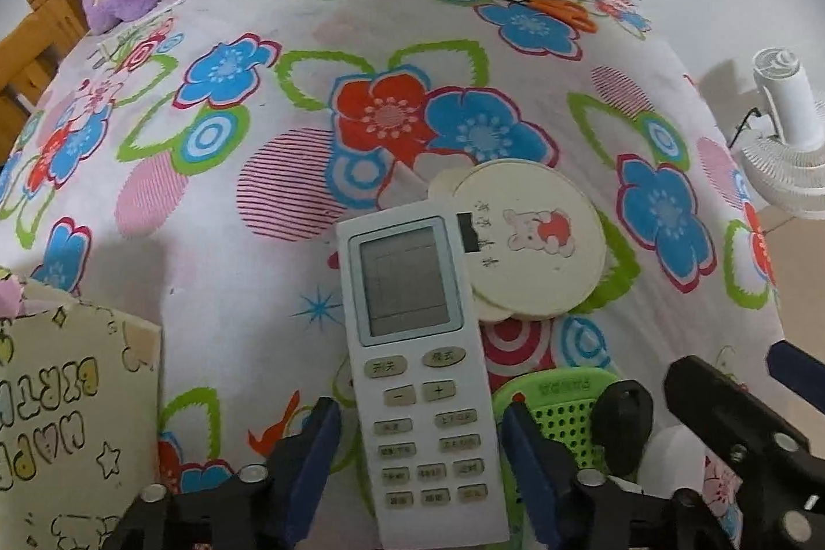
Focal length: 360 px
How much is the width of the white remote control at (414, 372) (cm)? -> Around 4.3 cm across.
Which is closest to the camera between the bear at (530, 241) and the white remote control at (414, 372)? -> The white remote control is closer.
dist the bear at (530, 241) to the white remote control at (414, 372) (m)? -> That's roughly 0.073 m.
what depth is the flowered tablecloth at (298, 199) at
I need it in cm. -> I'd say 14.5 cm.
